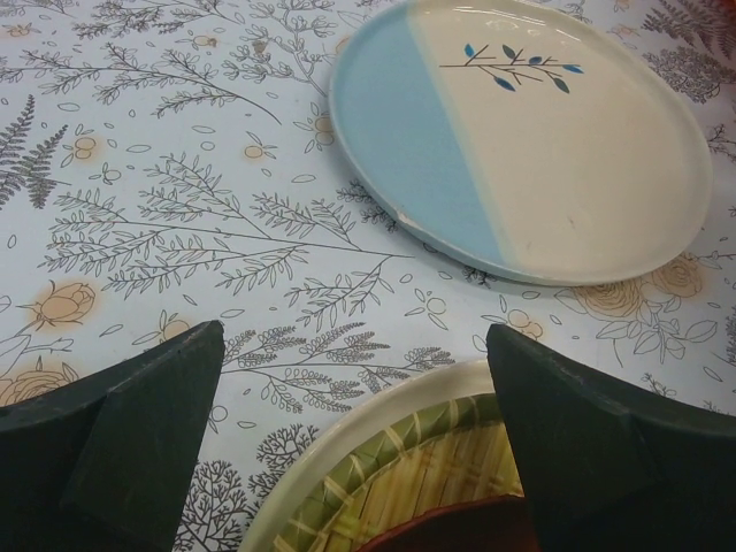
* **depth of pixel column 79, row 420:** 73 millimetres
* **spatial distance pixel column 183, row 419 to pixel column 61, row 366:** 79 millimetres
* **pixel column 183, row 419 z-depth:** 116 millimetres
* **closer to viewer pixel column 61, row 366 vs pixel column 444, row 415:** pixel column 444, row 415
